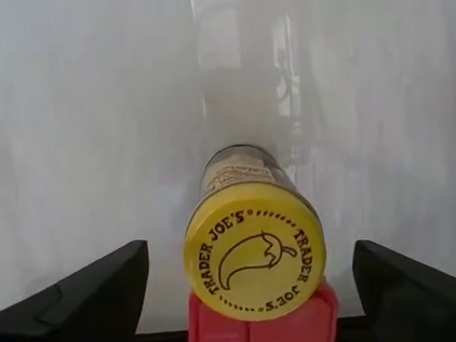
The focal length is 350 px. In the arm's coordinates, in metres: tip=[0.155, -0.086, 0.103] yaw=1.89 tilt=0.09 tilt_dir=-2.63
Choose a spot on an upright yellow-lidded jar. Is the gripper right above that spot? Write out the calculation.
Upright yellow-lidded jar: pixel (255, 259)
Going straight down, the gripper lands at: (255, 258)
Offset right in the picture ≈ 0.000 m
Offset up in the picture ≈ 0.001 m
Picture right, in the arm's axes = (cos(yaw), sin(yaw)) = (cos(1.89), sin(1.89)) = (-0.314, 0.949)
Picture up, in the arm's axes = (-sin(yaw), cos(yaw)) = (-0.949, -0.314)
Move = offset right × picture right + offset up × picture up = 0.000 × (-0.314, 0.949) + 0.001 × (-0.949, -0.314) = (-0.001, 0.000) m
Target = tip + move = (0.155, -0.086) + (-0.001, 0.000) = (0.154, -0.086) m
Distance to move = √((-0.001)² + 0.000²) = 0.001 m
Lined up (within 0.02 m)? 0.001 < 0.02, so yes
